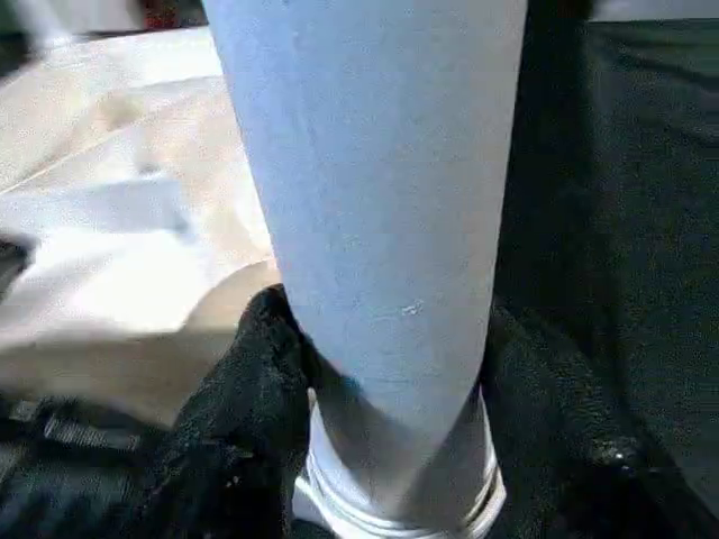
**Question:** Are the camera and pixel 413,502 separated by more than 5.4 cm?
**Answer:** Yes

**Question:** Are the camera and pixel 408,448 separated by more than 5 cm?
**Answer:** Yes

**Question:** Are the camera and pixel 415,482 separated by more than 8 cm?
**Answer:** Yes

